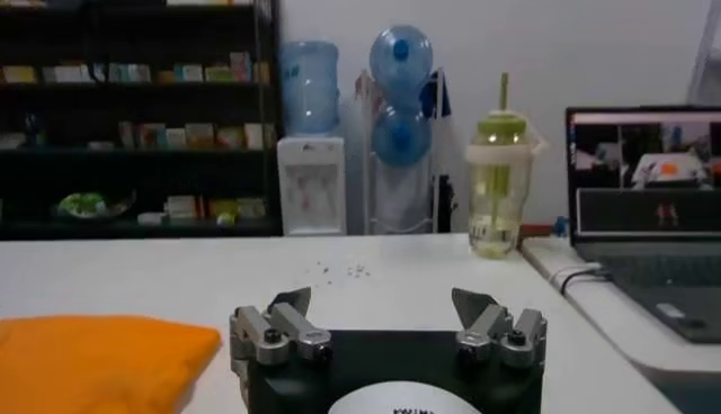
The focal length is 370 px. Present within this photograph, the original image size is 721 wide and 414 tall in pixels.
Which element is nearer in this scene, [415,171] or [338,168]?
[338,168]

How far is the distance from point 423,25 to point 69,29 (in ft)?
5.880

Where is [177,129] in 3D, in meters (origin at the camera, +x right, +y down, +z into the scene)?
(-0.967, -0.406, 1.893)

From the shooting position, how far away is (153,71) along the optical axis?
1.877 metres

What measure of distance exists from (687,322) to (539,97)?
1.761 metres

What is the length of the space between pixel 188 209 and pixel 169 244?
4.524 ft

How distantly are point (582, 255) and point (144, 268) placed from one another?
0.734m

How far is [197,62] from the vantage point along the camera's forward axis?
6.200ft

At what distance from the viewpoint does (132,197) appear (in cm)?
202.6

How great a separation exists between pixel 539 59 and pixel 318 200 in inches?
52.72

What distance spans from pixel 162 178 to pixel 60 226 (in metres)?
0.520

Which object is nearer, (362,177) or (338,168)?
(338,168)

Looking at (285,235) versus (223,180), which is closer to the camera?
(285,235)

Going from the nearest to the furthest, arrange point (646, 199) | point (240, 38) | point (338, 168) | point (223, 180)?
point (646, 199) → point (338, 168) → point (240, 38) → point (223, 180)

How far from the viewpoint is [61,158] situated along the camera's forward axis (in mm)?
2005

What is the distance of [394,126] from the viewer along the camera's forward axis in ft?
5.131

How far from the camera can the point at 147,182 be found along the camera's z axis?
204.9cm

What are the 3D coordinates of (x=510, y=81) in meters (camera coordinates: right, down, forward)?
(0.761, -0.662, 1.912)

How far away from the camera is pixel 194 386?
0.358 metres

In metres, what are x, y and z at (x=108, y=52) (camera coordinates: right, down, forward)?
(-1.300, -0.794, 1.855)

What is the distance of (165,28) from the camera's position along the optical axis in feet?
6.033

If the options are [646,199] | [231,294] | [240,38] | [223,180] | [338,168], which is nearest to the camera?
[231,294]

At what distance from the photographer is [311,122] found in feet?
5.598
